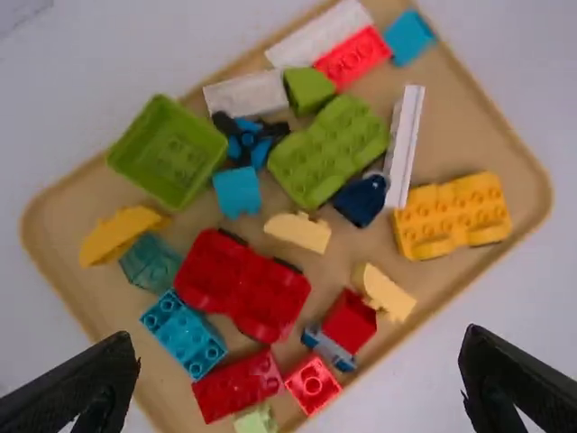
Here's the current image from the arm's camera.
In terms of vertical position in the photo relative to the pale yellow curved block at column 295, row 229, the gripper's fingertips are further down.
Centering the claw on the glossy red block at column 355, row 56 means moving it 5.0 centimetres to the right and 6.6 centimetres up.
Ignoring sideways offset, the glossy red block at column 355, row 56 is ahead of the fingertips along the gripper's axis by 26.0 centimetres.
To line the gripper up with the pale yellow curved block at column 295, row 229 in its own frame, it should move 0.1 centimetres to the left and 4.9 centimetres down.
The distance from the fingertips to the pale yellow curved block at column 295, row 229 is 16.9 centimetres.
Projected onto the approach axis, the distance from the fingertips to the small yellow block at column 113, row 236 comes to 15.2 centimetres.
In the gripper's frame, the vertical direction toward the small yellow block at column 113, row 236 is down.
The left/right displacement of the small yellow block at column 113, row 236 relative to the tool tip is 13.3 centimetres to the left.
